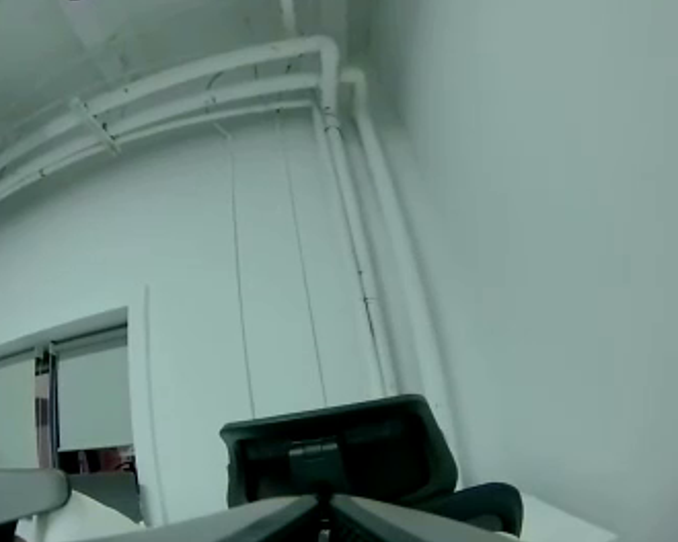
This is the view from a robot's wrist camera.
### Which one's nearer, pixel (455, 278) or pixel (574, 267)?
Pixel (574, 267).

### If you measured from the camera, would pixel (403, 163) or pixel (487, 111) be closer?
Pixel (487, 111).

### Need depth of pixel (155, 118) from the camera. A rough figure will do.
1.6 m.

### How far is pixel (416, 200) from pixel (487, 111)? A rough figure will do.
0.6 m.

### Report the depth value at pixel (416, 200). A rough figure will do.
1.5 m.

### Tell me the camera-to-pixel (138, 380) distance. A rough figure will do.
1.2 m.

